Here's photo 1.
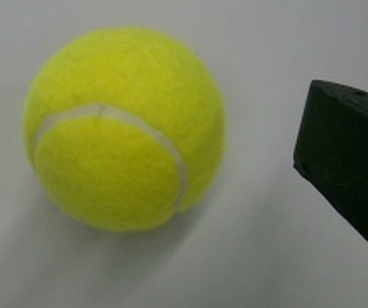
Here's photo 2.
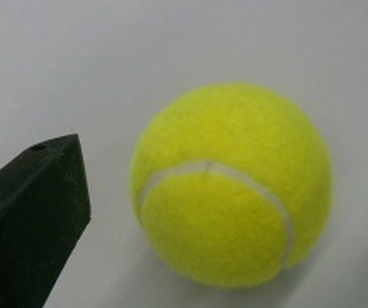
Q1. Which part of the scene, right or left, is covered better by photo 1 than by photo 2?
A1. Right

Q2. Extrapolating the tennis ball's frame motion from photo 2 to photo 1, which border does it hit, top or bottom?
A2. Top

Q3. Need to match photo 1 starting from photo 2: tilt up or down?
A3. Down

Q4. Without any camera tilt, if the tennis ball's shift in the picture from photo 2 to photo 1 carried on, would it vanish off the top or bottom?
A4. Top

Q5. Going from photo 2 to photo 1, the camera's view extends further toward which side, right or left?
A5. Right

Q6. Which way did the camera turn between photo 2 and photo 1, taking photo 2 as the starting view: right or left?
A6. Right

